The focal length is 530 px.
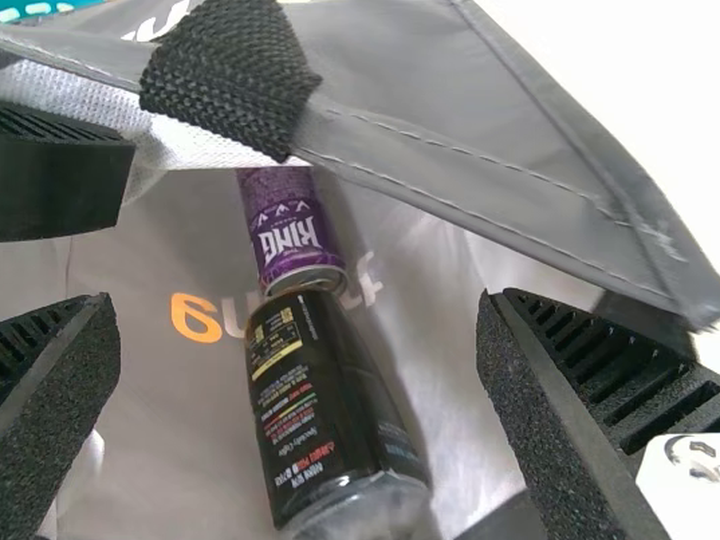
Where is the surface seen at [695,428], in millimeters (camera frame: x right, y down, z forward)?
(45, 21, 72)

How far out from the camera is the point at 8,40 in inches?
4.27

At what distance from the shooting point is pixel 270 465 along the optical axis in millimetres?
243

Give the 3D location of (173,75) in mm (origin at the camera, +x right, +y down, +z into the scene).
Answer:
(-40, -41, 110)

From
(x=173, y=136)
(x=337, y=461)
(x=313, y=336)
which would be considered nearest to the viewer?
(x=173, y=136)

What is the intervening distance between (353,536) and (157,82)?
0.655ft

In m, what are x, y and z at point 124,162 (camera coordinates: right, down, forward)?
(-0.057, -0.026, 0.124)

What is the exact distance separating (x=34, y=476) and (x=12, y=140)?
0.062 metres

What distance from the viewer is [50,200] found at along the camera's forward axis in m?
0.109

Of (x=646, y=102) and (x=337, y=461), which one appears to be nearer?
(x=337, y=461)

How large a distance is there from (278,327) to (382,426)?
7.8 centimetres

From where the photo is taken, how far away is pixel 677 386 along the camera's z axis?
0.256 feet

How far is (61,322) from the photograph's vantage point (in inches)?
3.73

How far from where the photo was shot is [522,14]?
1.133 feet

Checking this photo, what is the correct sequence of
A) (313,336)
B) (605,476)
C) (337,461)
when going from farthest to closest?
(313,336) → (337,461) → (605,476)

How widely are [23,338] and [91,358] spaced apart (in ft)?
0.041

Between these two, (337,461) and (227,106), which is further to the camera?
(337,461)

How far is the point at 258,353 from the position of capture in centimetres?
28.3

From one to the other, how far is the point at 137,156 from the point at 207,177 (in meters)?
0.276

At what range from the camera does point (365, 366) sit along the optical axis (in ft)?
0.896

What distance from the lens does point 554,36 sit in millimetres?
338

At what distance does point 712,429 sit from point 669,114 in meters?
0.300

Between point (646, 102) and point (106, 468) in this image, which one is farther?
point (646, 102)
